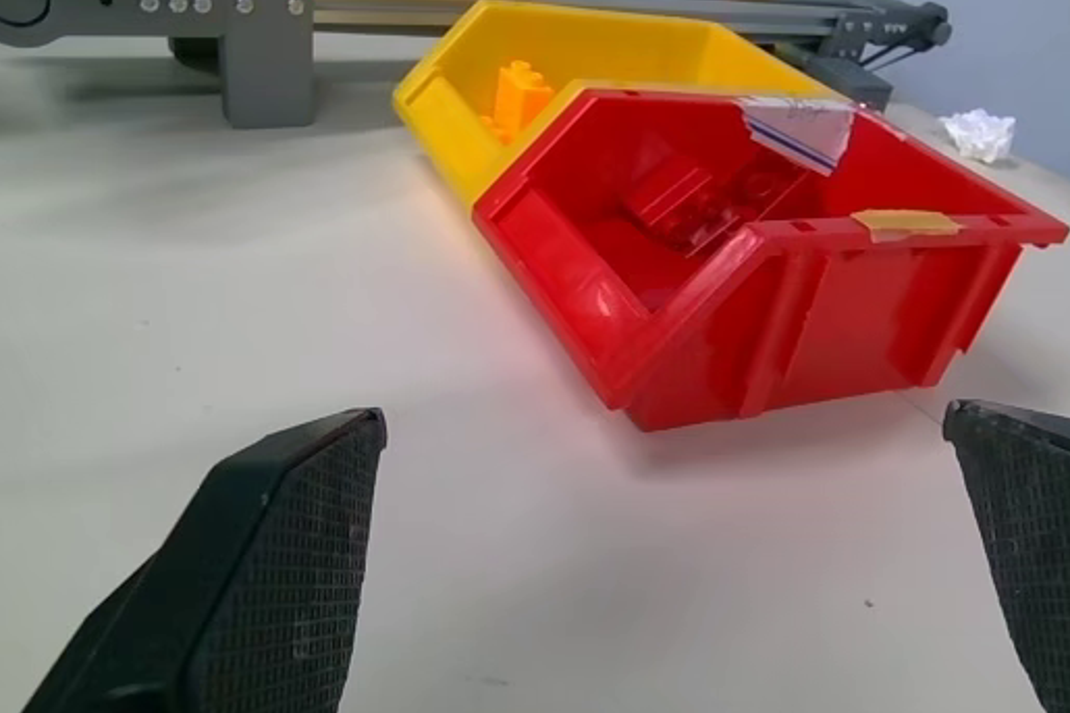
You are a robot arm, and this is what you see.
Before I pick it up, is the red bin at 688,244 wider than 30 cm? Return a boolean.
false
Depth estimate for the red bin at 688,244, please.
about 315 mm
